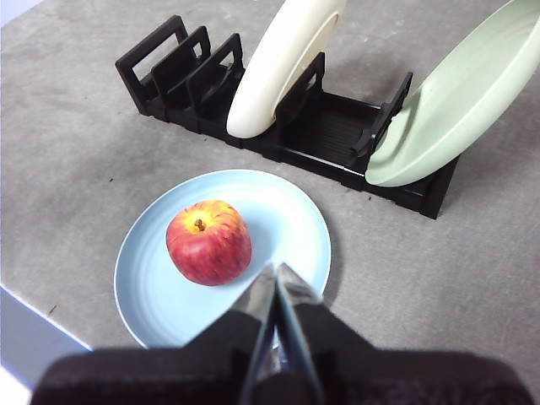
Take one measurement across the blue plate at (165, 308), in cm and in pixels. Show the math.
Real span ≈ 20.0 cm
Opposite edges: (115, 289), (319, 212)
Span in pixels = √((319 − 115)² + (289 − 212)²) = 218 px
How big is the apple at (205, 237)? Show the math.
Real span ≈ 7.3 cm
Opposite edges: (190, 206), (228, 281)
Span in pixels = √((228 − 190)² + (281 − 206)²) = 84 px
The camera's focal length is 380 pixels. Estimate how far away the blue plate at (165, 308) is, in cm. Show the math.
Distance = focal length × real span ÷ span in pixels = 380 × 20.0 ÷ 218 = 34.9 cm
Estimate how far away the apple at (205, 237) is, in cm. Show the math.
Distance = focal length × real span ÷ span in pixels = 380 × 7.3 ÷ 84 = 33.0 cm
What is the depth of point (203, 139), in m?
0.477
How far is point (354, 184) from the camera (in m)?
0.400
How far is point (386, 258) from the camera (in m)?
0.355
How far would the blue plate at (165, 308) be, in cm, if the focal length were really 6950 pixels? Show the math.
Distance = focal length × real span ÷ span in pixels = 6950 × 20.0 ÷ 218 = 637.6 cm
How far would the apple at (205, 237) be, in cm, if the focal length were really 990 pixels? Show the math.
Distance = focal length × real span ÷ span in pixels = 990 × 7.3 ÷ 84 = 86.0 cm
